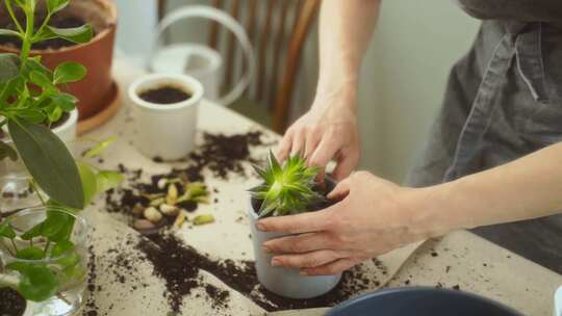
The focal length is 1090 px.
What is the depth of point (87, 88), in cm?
134.0
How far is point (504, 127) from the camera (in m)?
1.294
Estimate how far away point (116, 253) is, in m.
1.190
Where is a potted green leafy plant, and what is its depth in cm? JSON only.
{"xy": [281, 203], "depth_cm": 110.3}
